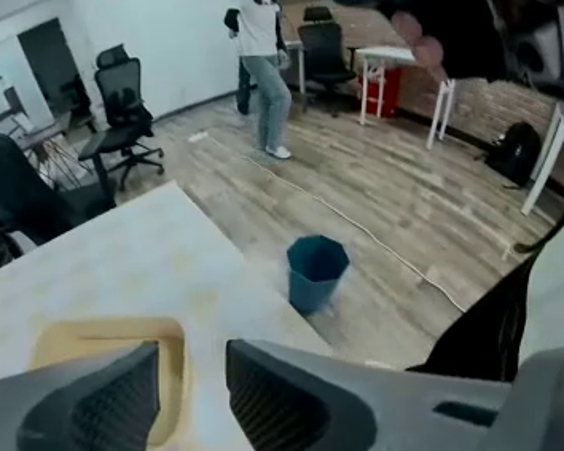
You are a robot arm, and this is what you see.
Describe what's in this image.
A gripper is held over a white table with a yellowish tray on it, in an office with a blue bin on the floor, desks, black office chairs and a person standing in the background.
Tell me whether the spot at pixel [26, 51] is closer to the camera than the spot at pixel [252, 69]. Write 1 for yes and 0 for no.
0
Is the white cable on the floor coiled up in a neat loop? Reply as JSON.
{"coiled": false, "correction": "The white cable is stretched out across the floor, not coiled."}
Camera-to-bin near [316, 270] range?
roughly 1.09 m
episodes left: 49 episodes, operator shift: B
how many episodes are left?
There are 49 episodes left.
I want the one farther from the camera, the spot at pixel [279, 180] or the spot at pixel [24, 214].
the spot at pixel [279, 180]
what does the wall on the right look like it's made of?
It looks like brick.
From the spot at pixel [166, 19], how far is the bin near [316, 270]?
roughly 3.63 m
